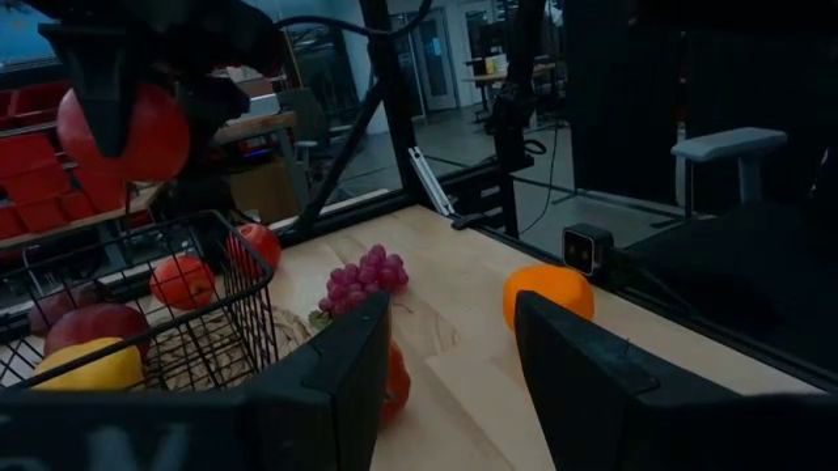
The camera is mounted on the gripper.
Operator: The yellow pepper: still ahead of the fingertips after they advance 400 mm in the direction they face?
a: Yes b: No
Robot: b
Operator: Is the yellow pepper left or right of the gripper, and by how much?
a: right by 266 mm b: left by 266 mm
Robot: b
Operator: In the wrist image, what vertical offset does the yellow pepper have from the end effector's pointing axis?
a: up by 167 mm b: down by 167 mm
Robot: b
